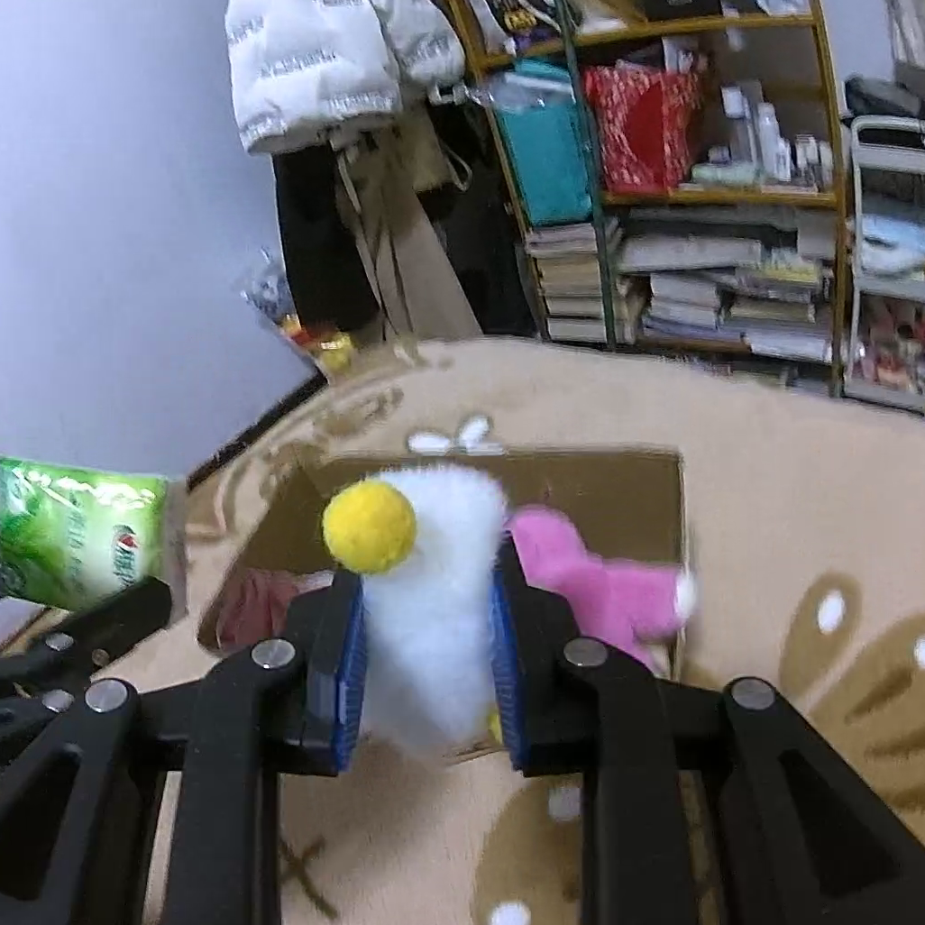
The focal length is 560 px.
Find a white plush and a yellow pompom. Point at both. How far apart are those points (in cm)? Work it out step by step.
White plush: at (427, 610), depth ≈ 10.6 cm
Yellow pompom: at (367, 525), depth ≈ 10.5 cm
Offset across the image ≈ 2.1 cm
Depth offset = 10.6 - 10.5 = 0.1 cm
Total distance = sqrt(offset across the image^2 + depth offset^2) = sqrt(2.1^2 + 0.1^2) = 2.1 cm
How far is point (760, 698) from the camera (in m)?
0.064
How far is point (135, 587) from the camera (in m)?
0.141
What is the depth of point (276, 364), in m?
1.416
